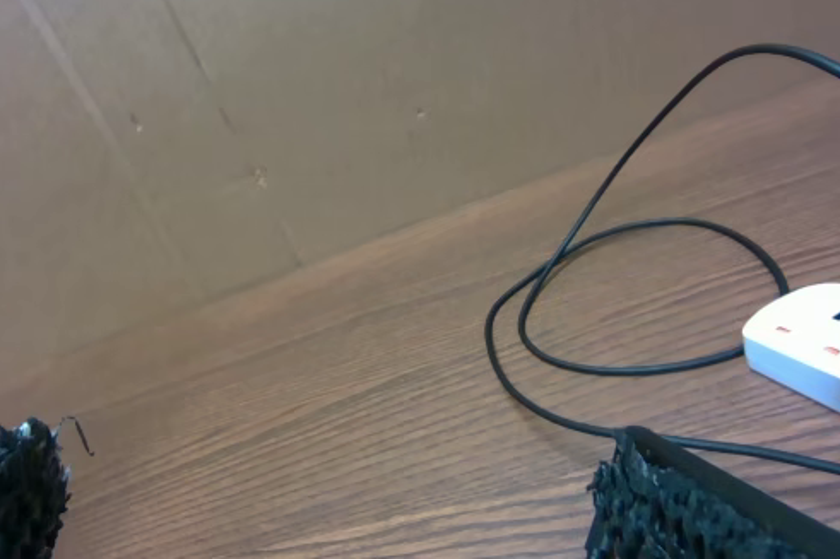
Say whether the charger near (818, 335) is left of the gripper. Answer: No
How far past the fingertips, in the pointing direction, is the charger near (818, 335) in centimeters? Answer: 15.4cm
